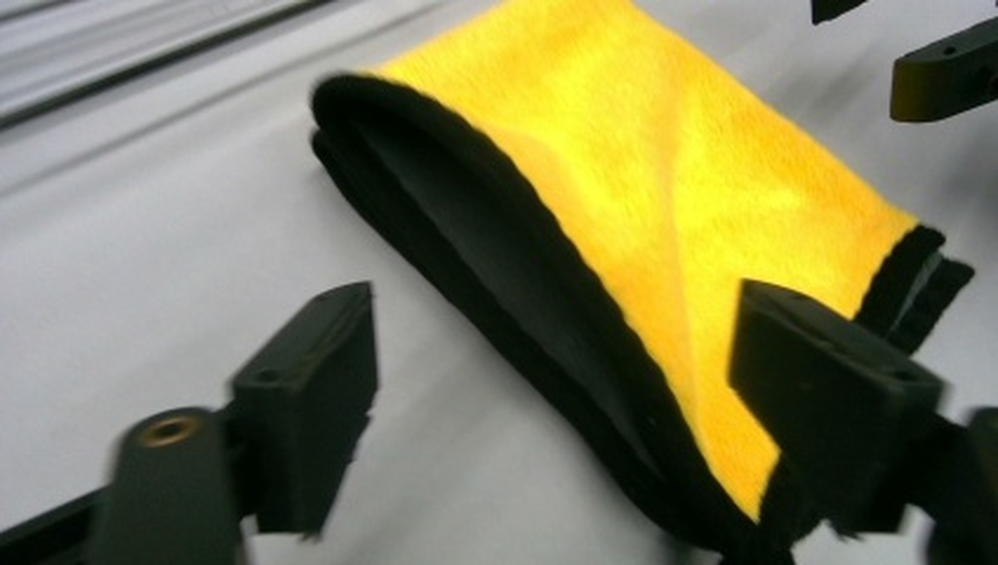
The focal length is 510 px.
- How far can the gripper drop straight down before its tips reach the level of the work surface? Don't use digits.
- five centimetres
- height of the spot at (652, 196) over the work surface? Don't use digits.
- two centimetres
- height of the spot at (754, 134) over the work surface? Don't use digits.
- two centimetres
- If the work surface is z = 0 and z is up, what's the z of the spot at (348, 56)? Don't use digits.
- zero centimetres
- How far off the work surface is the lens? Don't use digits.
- fifteen centimetres
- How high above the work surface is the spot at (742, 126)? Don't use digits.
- two centimetres
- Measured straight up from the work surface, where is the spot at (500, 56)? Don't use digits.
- two centimetres
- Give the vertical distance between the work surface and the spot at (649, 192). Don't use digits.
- two centimetres
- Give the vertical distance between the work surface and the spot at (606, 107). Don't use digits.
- two centimetres
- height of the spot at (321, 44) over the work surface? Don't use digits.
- zero centimetres
